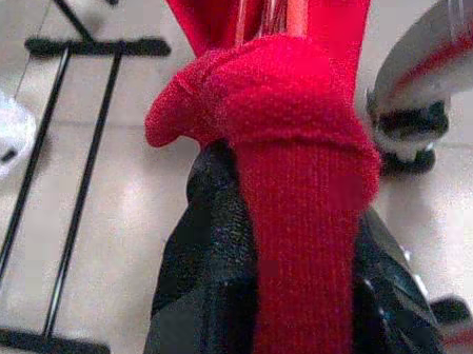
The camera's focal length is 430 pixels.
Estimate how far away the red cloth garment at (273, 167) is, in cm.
6.5
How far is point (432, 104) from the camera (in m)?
0.526
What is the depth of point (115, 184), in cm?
88.1
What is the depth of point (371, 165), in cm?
6.1
